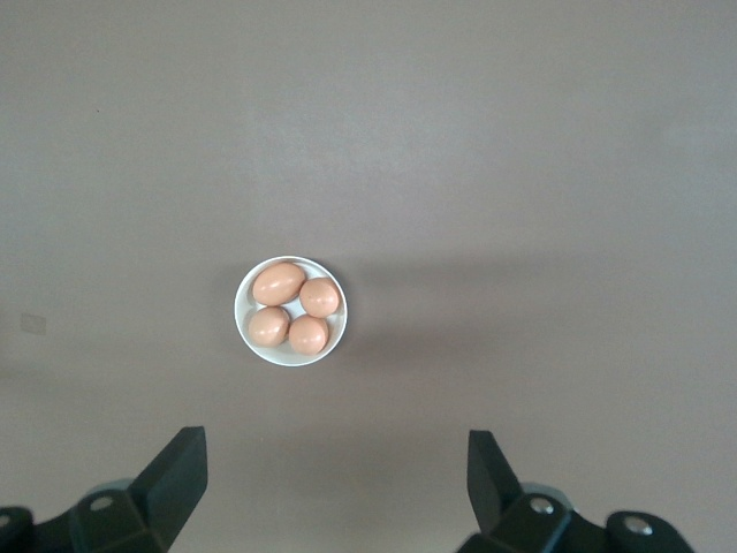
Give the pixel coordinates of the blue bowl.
No blue bowl in view, so I can't say.
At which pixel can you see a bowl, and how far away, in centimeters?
(289, 311), 49.8 cm
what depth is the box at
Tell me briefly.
I don't see any box in this image.
